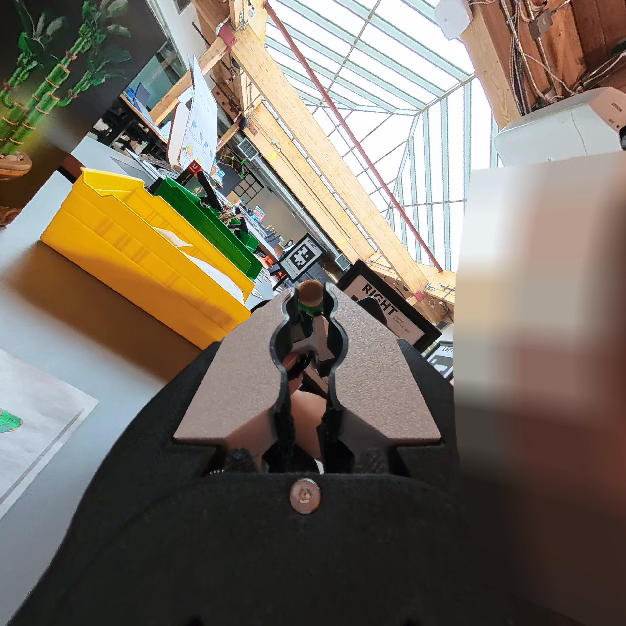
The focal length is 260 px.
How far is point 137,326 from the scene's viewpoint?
1.105 feet

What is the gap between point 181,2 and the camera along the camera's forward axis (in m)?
4.636

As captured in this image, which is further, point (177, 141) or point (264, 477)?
point (177, 141)

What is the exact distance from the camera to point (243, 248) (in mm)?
829

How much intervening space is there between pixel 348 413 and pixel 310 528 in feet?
0.091

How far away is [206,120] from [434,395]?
1554mm

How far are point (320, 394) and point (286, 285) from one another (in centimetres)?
360.5

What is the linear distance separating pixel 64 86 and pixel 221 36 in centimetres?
634.4

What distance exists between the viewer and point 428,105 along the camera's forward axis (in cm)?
499.4

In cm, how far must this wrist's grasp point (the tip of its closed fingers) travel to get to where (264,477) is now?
11.1

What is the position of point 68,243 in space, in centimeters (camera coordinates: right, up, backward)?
(-29.4, 8.3, -31.6)

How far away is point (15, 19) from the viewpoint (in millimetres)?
176

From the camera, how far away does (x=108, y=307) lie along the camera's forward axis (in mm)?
320

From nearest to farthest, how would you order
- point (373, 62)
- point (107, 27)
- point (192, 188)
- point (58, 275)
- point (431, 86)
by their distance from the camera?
1. point (107, 27)
2. point (58, 275)
3. point (192, 188)
4. point (431, 86)
5. point (373, 62)

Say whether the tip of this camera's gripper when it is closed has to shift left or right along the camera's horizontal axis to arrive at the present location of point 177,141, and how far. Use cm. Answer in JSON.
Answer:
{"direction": "left", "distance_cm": 53.0}

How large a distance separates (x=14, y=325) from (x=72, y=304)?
69mm

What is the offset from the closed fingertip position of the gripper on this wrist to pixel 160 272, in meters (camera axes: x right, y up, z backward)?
(-0.203, 0.040, -0.199)

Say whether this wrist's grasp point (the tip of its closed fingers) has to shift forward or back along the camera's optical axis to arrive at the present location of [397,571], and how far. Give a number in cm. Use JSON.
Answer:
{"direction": "back", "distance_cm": 11.1}

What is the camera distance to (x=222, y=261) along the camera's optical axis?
0.551 m

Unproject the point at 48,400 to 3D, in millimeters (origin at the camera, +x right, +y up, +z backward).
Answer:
(-195, -65, -194)

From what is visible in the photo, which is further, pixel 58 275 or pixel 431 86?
pixel 431 86

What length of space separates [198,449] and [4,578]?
164 mm

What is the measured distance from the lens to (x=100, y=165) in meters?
0.634

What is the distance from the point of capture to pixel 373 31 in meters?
4.407

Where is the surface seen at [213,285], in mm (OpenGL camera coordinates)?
(-142, 40, -373)

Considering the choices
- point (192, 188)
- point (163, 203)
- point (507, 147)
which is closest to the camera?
point (163, 203)

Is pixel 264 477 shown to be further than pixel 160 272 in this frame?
No
